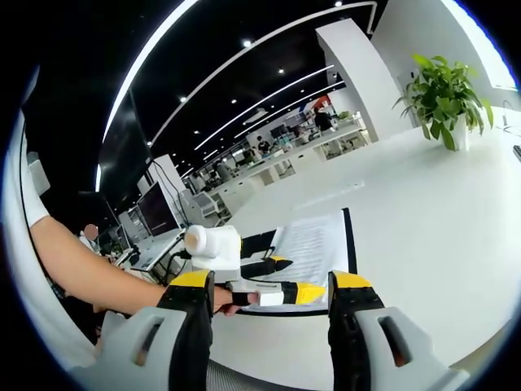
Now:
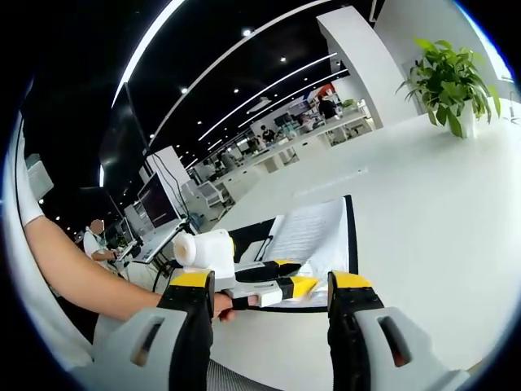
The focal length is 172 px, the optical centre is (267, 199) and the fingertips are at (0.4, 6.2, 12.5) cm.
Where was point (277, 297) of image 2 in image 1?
[277, 299]
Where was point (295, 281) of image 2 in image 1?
[299, 286]
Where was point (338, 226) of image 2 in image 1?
[337, 236]
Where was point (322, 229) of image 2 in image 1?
[322, 240]
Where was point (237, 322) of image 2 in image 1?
[238, 325]
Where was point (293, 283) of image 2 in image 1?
[297, 288]
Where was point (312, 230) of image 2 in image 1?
[312, 240]
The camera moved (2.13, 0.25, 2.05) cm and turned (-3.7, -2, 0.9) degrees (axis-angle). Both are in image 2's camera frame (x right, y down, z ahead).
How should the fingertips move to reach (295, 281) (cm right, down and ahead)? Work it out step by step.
In image 1: (299, 286)
Lens distortion: too large to triangulate
Estimated depth ~ 22.0 cm
Right of the camera ~ 3.8 cm
Down from the camera ~ 11.5 cm
Offset = (right, down, depth) - fingertips = (3.8, 11.5, 22.0) - (0.4, 6.2, 12.5) = (3.4, 5.3, 9.5) cm
Would closing now pinch that exact spot? no
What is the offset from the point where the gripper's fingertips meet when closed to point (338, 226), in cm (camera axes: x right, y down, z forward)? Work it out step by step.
In image 1: (337, 236)
Lens distortion: small
With the camera's turn undone = (337, 236) rotated by (3.7, 2, -0.9) degrees = (344, 224)
Parallax in x = 344 - 338 = 6 px, too small to triangulate
Estimated depth ~ 33.7 cm
Right of the camera ~ 14.7 cm
Down from the camera ~ 5.6 cm
Offset = (right, down, depth) - fingertips = (14.7, 5.6, 33.7) - (0.4, 6.2, 12.5) = (14.3, -0.6, 21.2) cm
Would closing now pinch that exact spot? no
